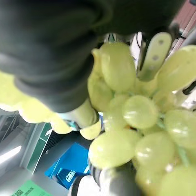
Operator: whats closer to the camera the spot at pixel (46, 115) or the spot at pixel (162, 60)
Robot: The spot at pixel (162, 60)
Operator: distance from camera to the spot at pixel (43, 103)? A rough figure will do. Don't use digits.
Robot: Seven centimetres
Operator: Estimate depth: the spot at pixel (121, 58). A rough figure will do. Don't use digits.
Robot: Nine centimetres
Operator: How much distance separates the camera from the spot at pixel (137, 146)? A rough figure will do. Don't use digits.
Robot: Eight centimetres
